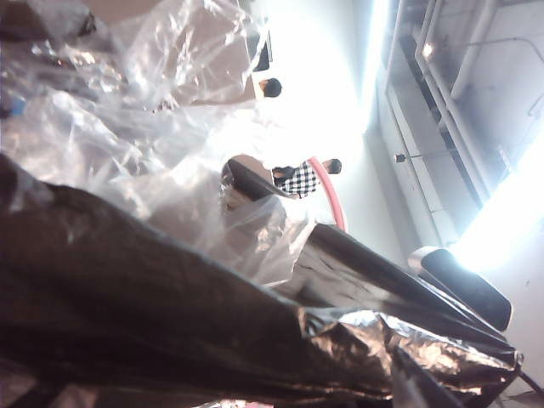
Judging by eye, the surface at (x=452, y=50) is 4.76 meters from the camera.
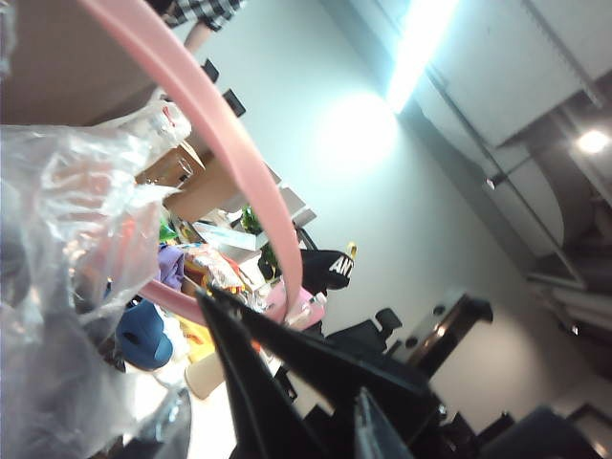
Judging by eye, the surface at (x=549, y=216) is 4.33 meters from the camera.
